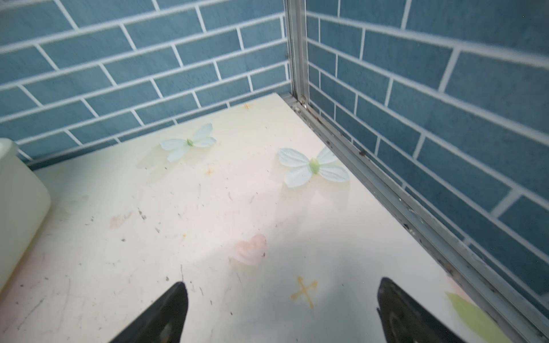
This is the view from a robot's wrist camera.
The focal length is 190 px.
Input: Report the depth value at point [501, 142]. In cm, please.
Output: That's 16.5 cm.
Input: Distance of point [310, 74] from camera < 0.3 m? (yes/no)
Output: no
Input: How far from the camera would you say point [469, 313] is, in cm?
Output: The depth is 14.9 cm.
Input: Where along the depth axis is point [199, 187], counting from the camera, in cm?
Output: That's 28.3 cm.
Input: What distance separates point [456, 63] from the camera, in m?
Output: About 0.178 m from the camera.
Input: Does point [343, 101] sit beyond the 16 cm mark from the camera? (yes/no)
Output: yes
